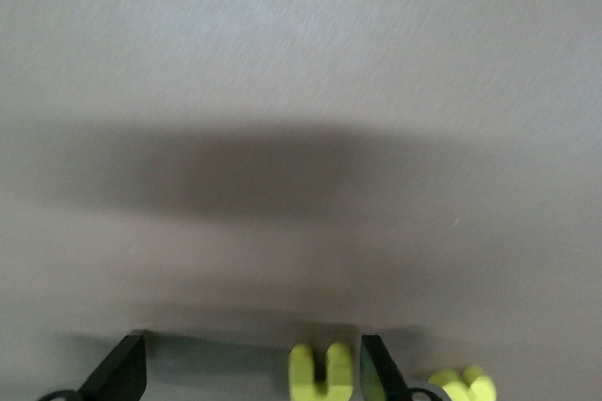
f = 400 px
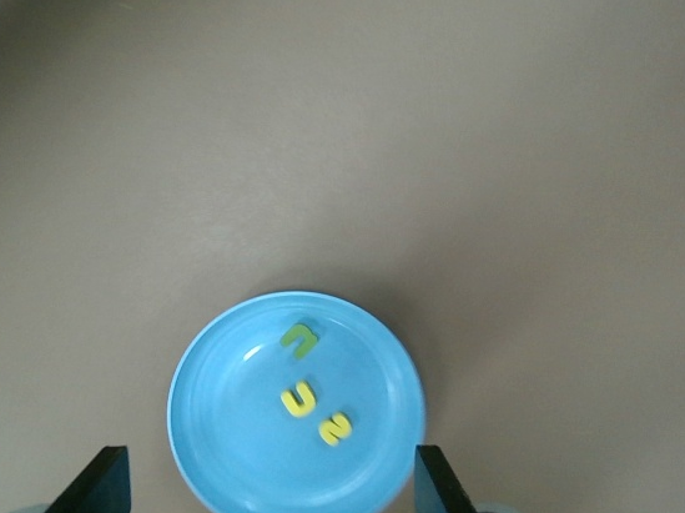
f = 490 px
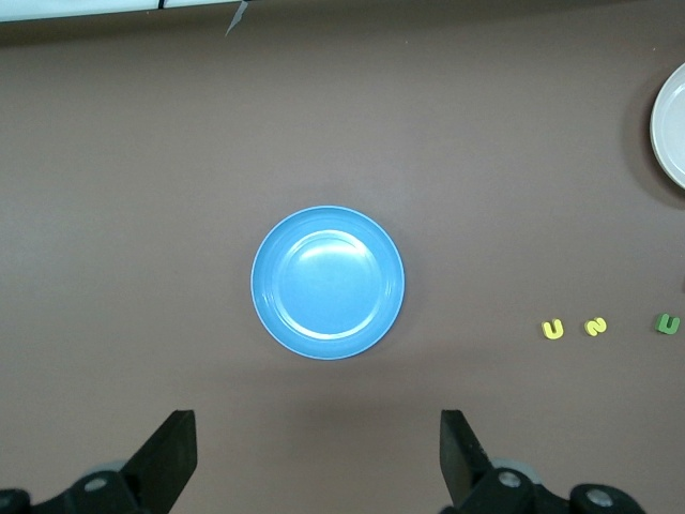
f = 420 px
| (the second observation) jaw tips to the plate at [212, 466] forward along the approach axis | 8 inches. |
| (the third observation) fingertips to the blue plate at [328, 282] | 15 inches. |
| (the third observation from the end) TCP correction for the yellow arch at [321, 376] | 1 inch right, then 0 inches down. |
